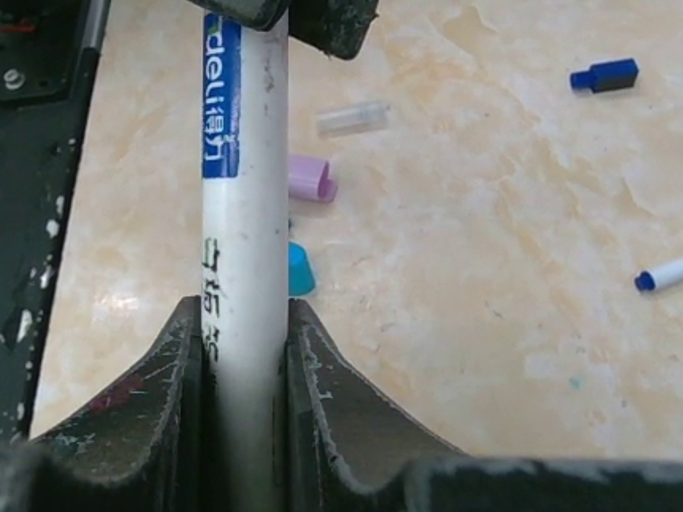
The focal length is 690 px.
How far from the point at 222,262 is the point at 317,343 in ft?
0.069

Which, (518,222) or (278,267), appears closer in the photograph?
(278,267)

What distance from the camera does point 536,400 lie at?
0.317 metres

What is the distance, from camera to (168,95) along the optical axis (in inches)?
16.77

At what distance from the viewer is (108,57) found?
0.449 meters

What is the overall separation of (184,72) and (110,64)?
0.056 meters

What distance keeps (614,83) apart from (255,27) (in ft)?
1.103

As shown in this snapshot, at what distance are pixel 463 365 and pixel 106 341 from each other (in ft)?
0.586

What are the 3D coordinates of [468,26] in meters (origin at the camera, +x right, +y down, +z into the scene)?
(0.078, -0.143, 0.430)

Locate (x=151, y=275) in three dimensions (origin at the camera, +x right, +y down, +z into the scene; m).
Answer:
(-0.103, 0.010, 0.364)

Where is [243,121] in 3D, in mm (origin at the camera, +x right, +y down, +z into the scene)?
(-16, -22, 110)

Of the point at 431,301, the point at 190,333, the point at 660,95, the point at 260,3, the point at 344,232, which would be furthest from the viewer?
the point at 660,95

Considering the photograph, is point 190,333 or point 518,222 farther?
point 518,222

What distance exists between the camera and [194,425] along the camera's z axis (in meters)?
0.083

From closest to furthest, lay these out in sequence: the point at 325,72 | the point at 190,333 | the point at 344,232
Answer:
1. the point at 190,333
2. the point at 344,232
3. the point at 325,72

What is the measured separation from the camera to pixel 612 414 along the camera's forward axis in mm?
311

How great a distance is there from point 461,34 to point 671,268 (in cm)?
18.8

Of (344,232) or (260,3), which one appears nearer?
(260,3)

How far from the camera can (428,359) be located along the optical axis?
33.0cm

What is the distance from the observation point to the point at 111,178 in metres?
0.399

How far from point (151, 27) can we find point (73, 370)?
0.247 m

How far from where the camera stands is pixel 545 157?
37.8 centimetres

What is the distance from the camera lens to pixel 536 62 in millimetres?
410
